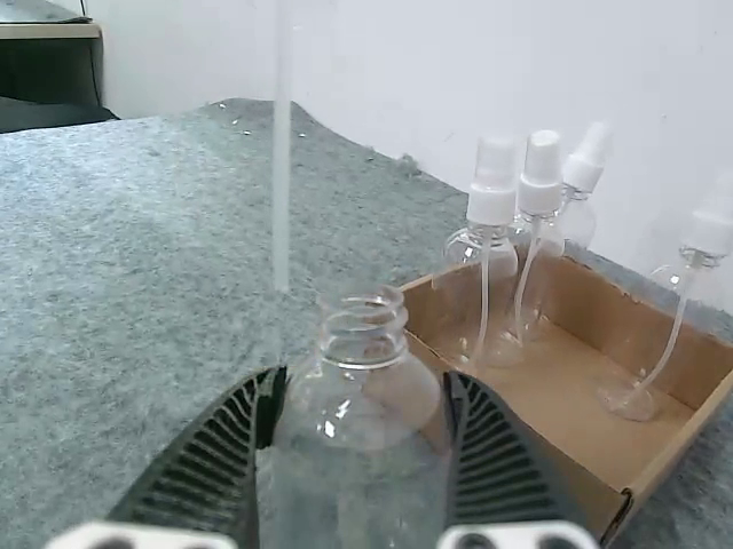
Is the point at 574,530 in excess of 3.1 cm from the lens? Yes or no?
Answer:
Yes.
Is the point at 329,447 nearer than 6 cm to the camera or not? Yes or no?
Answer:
No.
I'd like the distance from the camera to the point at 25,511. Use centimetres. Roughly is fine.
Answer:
21
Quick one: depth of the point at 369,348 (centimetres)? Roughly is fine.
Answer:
12
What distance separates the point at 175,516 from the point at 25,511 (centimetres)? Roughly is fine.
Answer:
18
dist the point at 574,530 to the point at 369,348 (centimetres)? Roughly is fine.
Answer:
6
